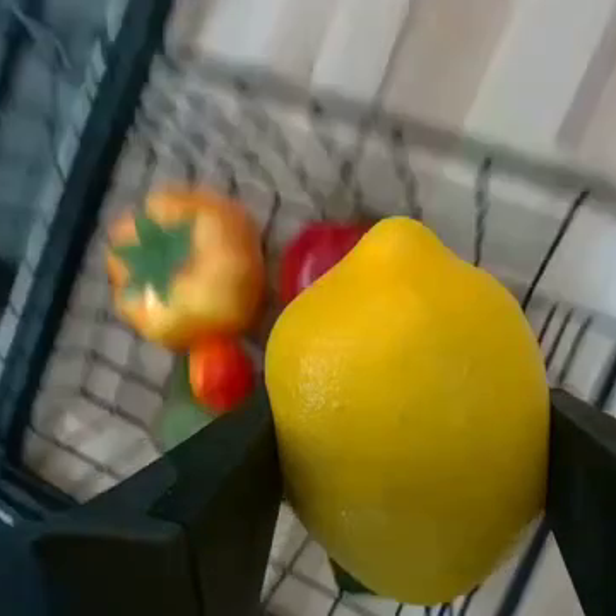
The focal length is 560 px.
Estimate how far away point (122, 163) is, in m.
0.33
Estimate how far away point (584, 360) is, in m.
0.27
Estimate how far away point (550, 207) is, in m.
0.27
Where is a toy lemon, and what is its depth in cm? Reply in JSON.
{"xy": [408, 406], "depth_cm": 8.4}
